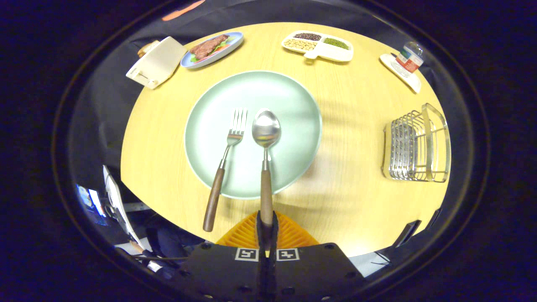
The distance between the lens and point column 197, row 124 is 7.7 inches.
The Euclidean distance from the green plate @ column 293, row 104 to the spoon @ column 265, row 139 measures 2.8 inches.
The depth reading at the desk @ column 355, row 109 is 7.0 inches.
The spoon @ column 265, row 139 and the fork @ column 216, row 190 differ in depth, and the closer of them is the fork.
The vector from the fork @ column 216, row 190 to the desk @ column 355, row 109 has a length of 9.7 inches.
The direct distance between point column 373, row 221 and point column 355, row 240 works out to 1.8 inches.
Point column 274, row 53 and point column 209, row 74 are 6.2 inches apart.
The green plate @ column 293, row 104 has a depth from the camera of 7.2 inches.
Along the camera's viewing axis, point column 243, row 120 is 7.6 inches out.
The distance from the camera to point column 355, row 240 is 5.6 inches.
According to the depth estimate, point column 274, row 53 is 8.6 inches from the camera.
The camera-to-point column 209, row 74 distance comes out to 9.2 inches.
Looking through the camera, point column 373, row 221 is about 5.6 inches away.
